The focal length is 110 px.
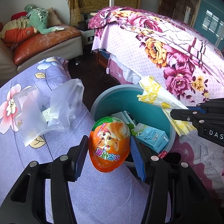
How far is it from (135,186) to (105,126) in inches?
4.58

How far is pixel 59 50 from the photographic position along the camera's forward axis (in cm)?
71.5

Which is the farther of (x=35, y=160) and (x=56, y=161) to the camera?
(x=35, y=160)

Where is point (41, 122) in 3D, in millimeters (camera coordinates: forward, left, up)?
(140, 111, -16)

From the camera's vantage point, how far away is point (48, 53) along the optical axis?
2.174ft

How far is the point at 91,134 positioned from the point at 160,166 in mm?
81

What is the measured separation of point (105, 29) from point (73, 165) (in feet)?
1.839

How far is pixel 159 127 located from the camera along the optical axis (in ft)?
1.089

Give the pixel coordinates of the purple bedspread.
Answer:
(4, 150)

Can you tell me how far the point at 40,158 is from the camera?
144mm

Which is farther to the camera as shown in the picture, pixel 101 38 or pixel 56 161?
pixel 101 38

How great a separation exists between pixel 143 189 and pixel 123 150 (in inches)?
4.05

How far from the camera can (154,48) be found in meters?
0.314

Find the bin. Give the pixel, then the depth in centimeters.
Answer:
(97, 101), 27.5 centimeters

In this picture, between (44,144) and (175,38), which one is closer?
(44,144)

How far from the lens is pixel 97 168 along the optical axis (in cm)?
11.1

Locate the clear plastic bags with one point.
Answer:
(62, 107)

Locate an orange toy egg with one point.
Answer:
(109, 146)

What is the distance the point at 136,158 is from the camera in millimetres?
90

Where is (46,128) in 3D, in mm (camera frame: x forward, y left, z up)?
(149, 107, -27)

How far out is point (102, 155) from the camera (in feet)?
0.334
